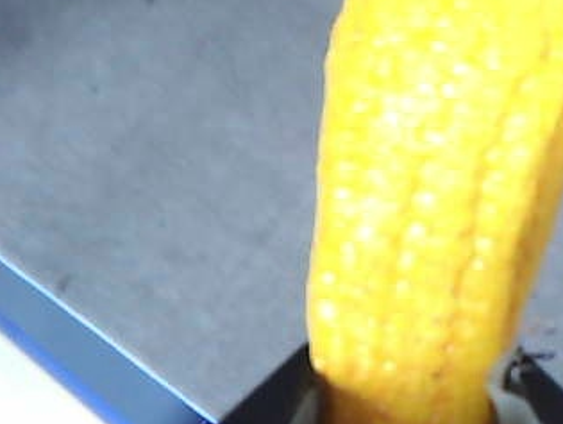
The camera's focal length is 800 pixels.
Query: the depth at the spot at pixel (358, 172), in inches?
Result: 4.1 in.
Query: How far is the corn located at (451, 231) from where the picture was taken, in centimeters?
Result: 10.2 cm.
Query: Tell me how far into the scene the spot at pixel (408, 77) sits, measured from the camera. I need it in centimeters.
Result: 9.9 cm.
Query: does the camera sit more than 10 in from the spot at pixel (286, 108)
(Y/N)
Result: Y.
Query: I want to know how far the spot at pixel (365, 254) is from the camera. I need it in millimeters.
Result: 106 mm.
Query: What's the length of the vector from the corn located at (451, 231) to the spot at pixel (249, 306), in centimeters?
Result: 29.7 cm.
